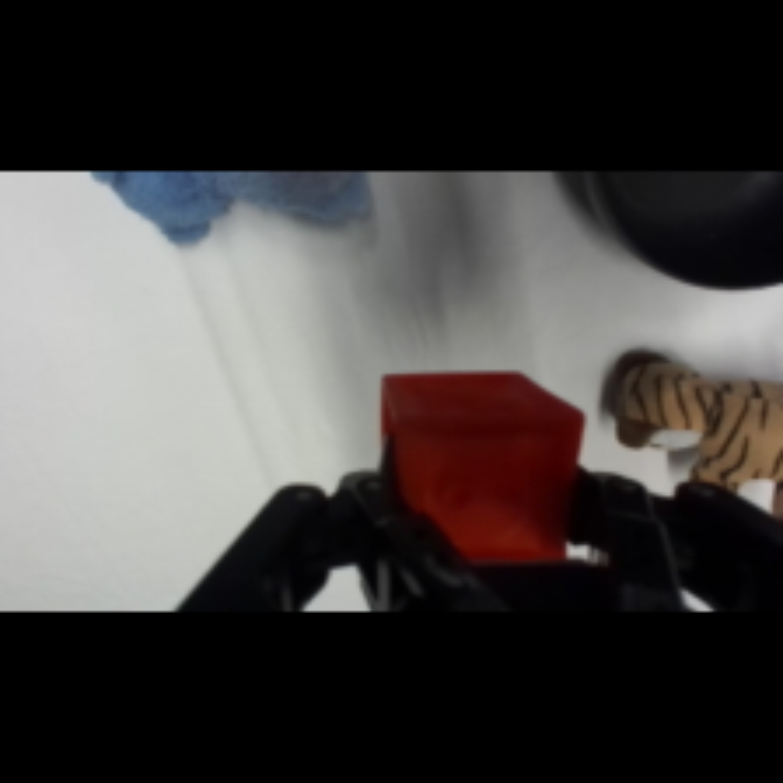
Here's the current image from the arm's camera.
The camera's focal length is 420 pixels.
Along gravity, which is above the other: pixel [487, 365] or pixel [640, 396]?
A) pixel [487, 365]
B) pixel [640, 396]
B
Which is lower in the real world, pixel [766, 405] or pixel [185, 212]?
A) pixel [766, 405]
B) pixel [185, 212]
B
